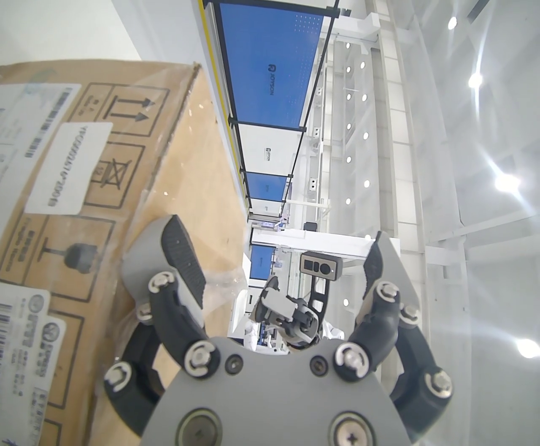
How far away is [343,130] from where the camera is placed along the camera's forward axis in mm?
7250

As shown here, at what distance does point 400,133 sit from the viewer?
511.1 cm

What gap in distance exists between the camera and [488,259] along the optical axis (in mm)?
3362

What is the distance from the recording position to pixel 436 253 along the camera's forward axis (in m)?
4.314

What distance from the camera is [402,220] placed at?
15.627 feet

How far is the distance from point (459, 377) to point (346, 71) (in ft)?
31.122

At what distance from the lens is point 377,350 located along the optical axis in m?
0.063

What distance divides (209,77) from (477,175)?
4.716 m

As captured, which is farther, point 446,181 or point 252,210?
point 252,210

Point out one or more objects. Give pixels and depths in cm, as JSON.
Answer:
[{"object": "box", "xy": [83, 168], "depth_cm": 8.3}]

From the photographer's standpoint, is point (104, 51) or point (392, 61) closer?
point (104, 51)

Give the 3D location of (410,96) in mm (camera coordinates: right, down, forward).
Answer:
(3608, -3389, 5160)

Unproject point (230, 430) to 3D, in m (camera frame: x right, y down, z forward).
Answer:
(-0.011, 0.051, 0.046)

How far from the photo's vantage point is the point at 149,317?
73 mm

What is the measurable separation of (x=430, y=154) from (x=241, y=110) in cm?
449.1

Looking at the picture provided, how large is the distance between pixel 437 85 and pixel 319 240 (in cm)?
467.9

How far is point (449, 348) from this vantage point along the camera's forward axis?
3.775 m

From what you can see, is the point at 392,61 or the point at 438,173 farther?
the point at 392,61
